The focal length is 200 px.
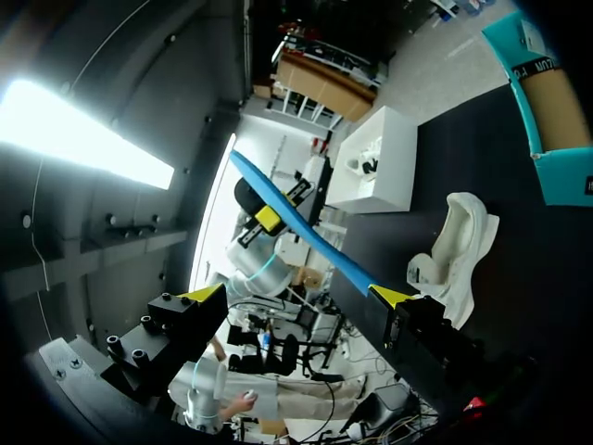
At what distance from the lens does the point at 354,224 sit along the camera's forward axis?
0.829 metres

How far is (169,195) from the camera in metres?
3.701

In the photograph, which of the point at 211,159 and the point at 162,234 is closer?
the point at 162,234

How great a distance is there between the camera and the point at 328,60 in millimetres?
2404

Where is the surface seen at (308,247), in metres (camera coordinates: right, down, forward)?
(0.230, 0.598, 4.019)

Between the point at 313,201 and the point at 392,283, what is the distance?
1.292 m

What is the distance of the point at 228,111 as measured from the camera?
4437 mm

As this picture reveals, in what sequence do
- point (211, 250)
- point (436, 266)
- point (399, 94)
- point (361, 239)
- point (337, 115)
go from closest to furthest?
point (436, 266) → point (361, 239) → point (399, 94) → point (337, 115) → point (211, 250)

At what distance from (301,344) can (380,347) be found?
1746 millimetres

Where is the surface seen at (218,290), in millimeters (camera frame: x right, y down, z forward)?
(-42, 39, 95)

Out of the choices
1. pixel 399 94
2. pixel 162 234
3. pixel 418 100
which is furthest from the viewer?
pixel 162 234

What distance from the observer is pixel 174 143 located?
3.229m

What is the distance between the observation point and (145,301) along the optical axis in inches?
128.27

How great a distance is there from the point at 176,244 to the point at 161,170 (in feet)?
10.565

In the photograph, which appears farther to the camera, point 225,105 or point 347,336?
point 225,105

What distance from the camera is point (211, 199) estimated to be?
451.9 cm

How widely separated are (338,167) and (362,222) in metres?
0.262

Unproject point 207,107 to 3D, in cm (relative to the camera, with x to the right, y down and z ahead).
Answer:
(-219.3, -270.7, 387.7)

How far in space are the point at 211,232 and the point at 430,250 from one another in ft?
16.228

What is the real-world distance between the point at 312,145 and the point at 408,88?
128.24 inches

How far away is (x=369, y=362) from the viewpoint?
4.124 feet

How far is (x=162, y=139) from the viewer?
9.086 ft
